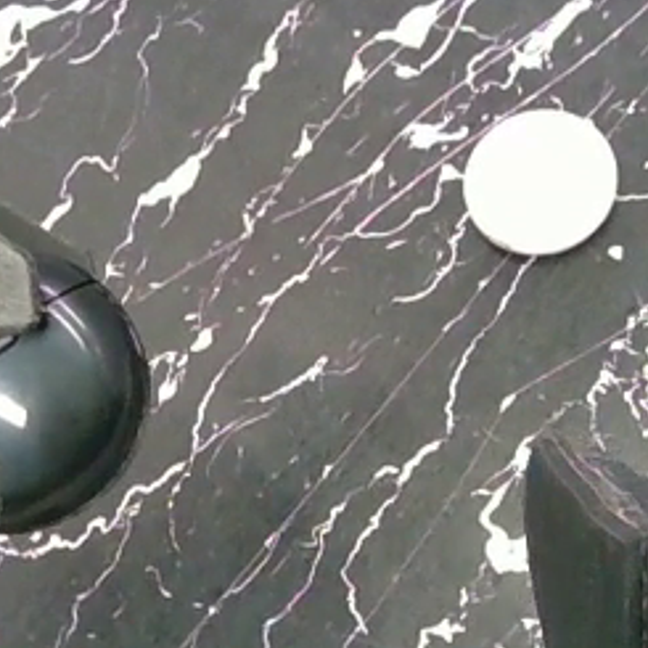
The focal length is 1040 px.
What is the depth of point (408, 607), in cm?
32.3
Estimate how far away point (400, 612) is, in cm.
32.3
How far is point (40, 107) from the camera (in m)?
0.442
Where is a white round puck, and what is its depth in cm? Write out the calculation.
Pixel: (540, 181)
Edges: (464, 182), (617, 182)
Size in pixels = 617 − 464 = 153 px
Real size ≈ 5.0 cm
Distance from the camera = focal length × real size / size in pixels = 1040 × 5.0 / 153 = 34.0 cm
